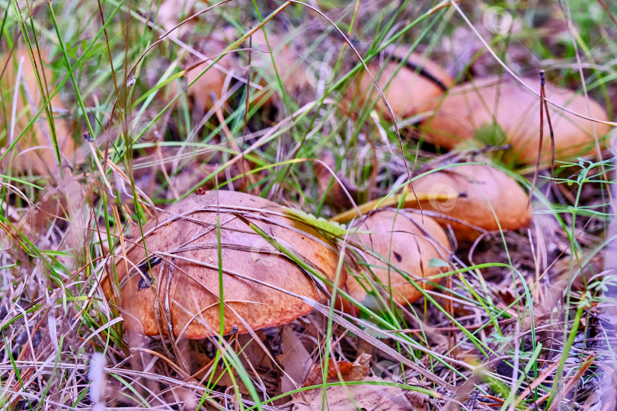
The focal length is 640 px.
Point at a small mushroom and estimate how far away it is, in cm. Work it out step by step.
Position in the image: (242, 264)
Edges: (103, 285), (336, 253)
Size in pixels = √((336 - 103)² + (285 - 253)²) = 235 px
Actual size ≈ 8.5 cm
Depth = focal length · actual size / size in pixels = 640 · 8.5 / 235 = 23.1 cm
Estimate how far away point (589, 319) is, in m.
0.261
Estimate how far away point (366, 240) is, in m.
0.275
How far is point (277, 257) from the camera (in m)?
0.233
